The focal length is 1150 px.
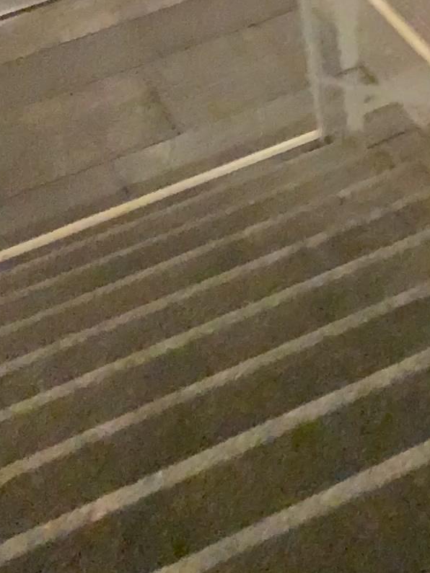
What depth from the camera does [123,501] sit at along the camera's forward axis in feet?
7.14

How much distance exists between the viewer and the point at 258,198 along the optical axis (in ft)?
12.7

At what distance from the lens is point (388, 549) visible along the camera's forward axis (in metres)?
1.80

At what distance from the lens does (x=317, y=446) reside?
213 centimetres

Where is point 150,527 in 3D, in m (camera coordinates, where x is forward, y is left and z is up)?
(2.08, 0.11, -0.42)

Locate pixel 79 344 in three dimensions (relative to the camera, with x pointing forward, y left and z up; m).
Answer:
(3.08, 0.35, -0.15)

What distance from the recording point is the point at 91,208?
443cm

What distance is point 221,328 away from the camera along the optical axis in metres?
2.84

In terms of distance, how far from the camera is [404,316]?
253cm

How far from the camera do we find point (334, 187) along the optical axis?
3747 millimetres

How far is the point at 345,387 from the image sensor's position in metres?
2.30
